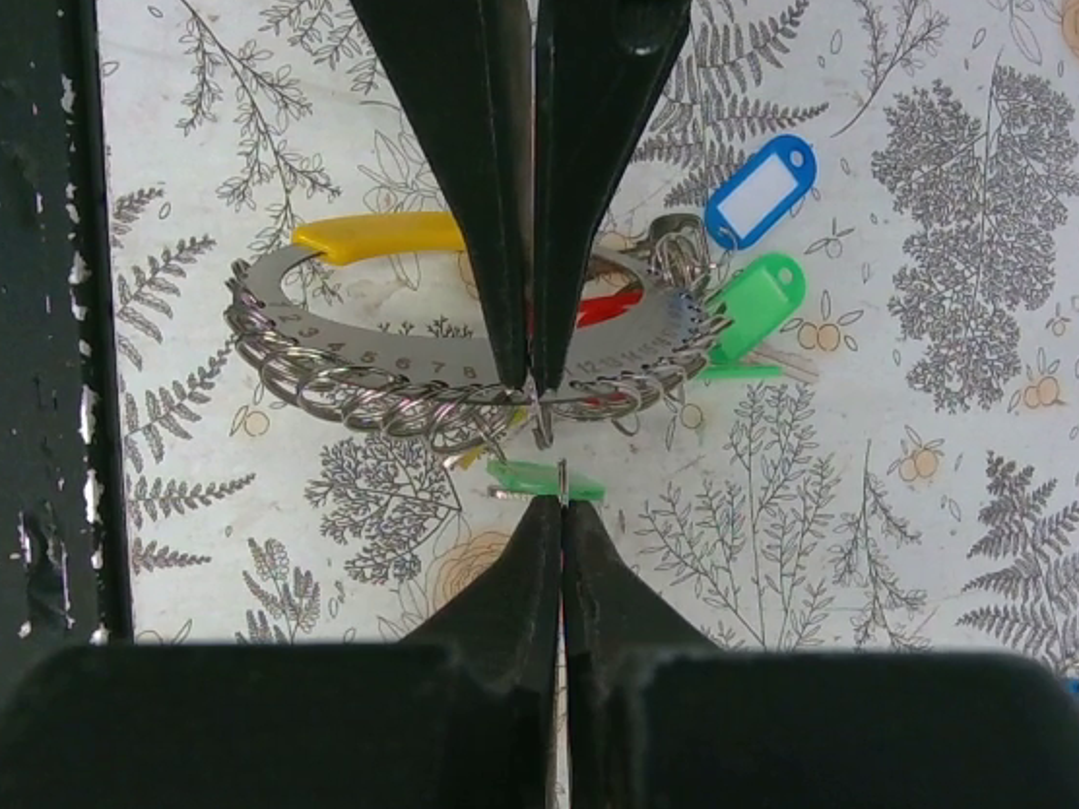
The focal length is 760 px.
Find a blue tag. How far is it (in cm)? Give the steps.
Pixel: (779, 175)
Edge pixels: (739, 170), (783, 214)
Size in the image = √((783 - 739)² + (214 - 170)²) = 62 px
Real size ≈ 2.1 cm
Distance = focal length · real size / size in the image = 760 · 2.1 / 62 = 25.7 cm
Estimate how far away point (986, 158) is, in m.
0.280
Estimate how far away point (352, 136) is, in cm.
23.3
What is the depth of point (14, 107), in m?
0.212
